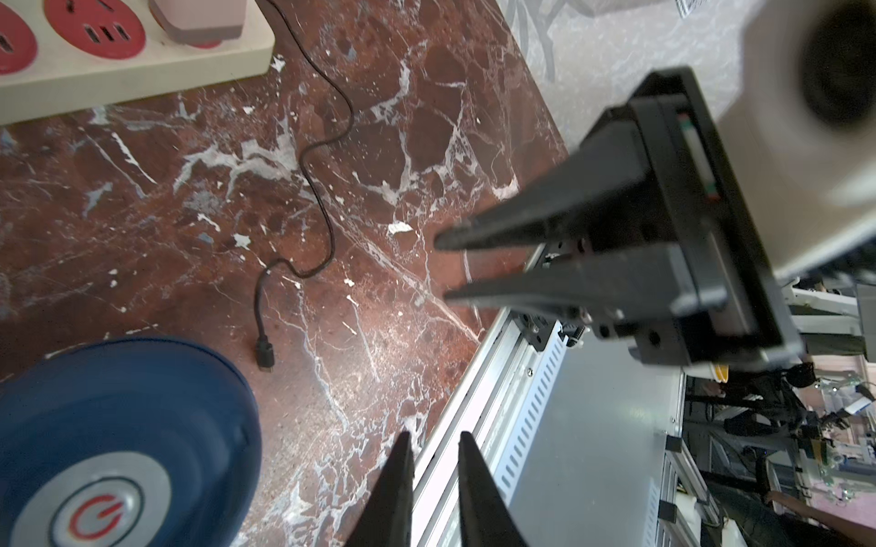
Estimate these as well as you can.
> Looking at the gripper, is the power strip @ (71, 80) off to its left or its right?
Left
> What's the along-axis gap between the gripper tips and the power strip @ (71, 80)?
0.119 m
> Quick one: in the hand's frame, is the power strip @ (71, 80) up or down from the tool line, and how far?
Up by 0.099 m
